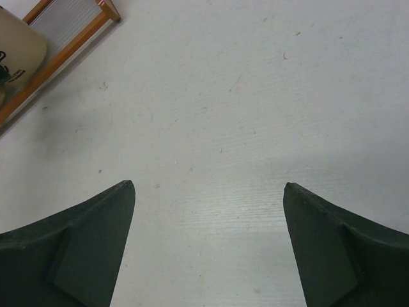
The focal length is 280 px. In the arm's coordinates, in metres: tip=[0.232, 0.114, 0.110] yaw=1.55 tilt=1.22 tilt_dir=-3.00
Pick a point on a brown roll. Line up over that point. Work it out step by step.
Brown roll: pixel (3, 38)
Where the gripper would land: (264, 209)
Offset right in the picture ≈ -0.344 m
Offset up in the picture ≈ 0.251 m
Picture right, in the arm's axes = (cos(yaw), sin(yaw)) = (cos(1.55), sin(1.55)) = (0.021, 1.000)
Picture up, in the arm's axes = (-sin(yaw), cos(yaw)) = (-1.000, 0.021)
Move = offset right * picture right + offset up * picture up = -0.344 * (0.021, 1.000) + 0.251 * (-1.000, 0.021) = (-0.258, -0.339) m
Target = tip + move = (0.232, 0.114) + (-0.258, -0.339) = (-0.026, -0.225) m
Length of the move = sqrt((-0.258)^2 + (-0.339)^2) = 0.426 m
Lined up before moving (within 0.02 m)? 0.426 >= 0.02, so no
